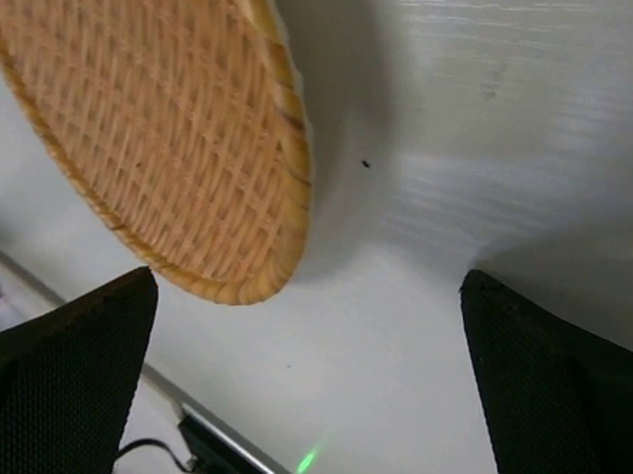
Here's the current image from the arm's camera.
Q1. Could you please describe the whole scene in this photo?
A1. A woven, tan wicker item with a rounded end and a wrapped rim lies on a pale, slightly shiny surface. Two dark, textured gripper fingers reach in from the lower left and lower right corners. Near the bottom there is a metallic edge, a dark cable and a small bright green glow.

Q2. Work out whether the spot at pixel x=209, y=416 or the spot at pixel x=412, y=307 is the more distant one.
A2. the spot at pixel x=209, y=416

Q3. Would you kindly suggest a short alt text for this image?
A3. A robot gripper's dark fingers near a woven wicker item on a pale surface.

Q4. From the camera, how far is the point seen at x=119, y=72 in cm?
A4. 18.7 centimetres

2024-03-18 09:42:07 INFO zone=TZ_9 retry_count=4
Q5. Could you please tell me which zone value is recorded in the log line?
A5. The zone recorded in the log line is TZ_9.

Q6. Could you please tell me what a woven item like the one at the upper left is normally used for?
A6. A woven item like this is normally used for holding or serving things, such as bread or fruit.

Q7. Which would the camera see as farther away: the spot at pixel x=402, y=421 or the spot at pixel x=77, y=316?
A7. the spot at pixel x=402, y=421

